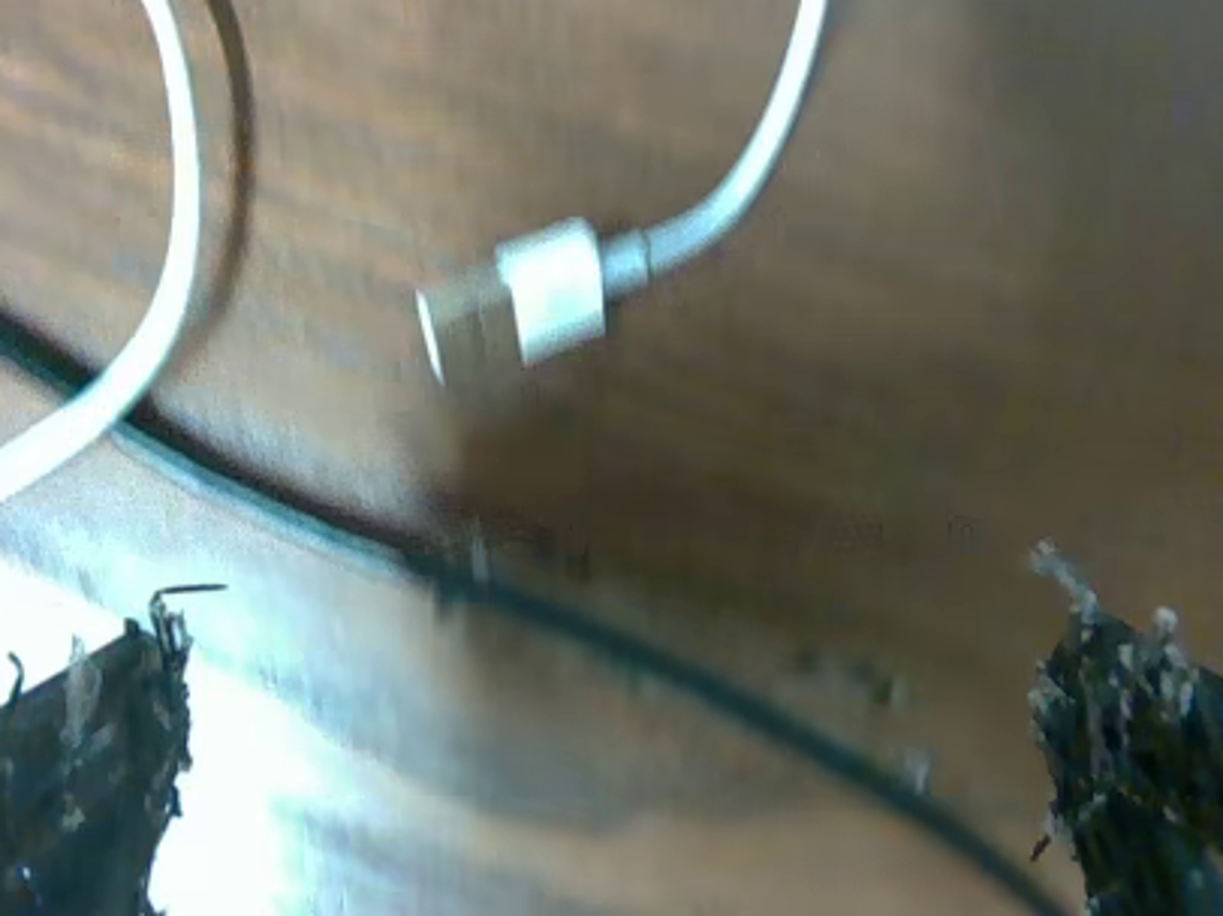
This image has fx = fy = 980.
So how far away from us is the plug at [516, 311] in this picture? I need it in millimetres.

148 millimetres

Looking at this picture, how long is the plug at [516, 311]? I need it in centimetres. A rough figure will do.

3 centimetres

